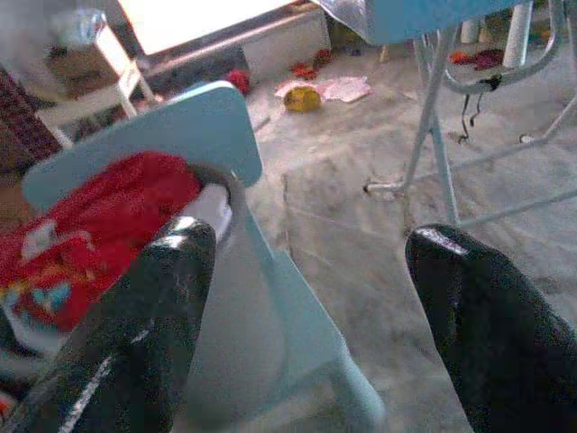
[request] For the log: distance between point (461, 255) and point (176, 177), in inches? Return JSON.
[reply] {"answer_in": 18.6}
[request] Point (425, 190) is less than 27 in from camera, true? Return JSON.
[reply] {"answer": false}
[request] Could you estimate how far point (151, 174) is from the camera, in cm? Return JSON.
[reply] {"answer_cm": 50.8}
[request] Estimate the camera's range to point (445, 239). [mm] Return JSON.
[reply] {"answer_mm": 86}
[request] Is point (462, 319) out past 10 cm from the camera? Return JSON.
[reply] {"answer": false}
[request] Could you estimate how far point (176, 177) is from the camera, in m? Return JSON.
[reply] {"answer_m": 0.500}
